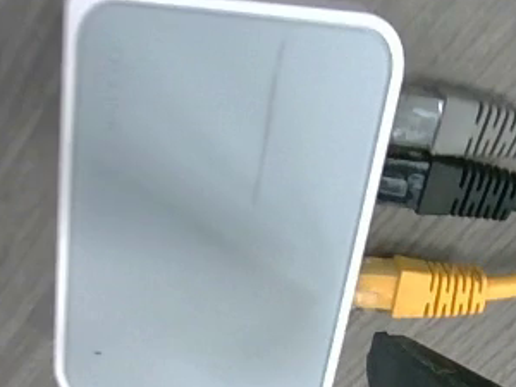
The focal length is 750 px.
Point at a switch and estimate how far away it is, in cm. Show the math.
Location: (221, 207)
Opposite edges: (59, 188), (368, 220)
Apparent span = sqrt((368 - 59)^2 + (220 - 188)^2) = 311 px
Real span ≈ 6.9 cm
Depth = focal length * real span / apparent span = 750 * 6.9 / 311 = 16.6 cm
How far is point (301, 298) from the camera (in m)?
0.17
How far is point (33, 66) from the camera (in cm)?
17.6
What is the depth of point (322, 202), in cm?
16.2
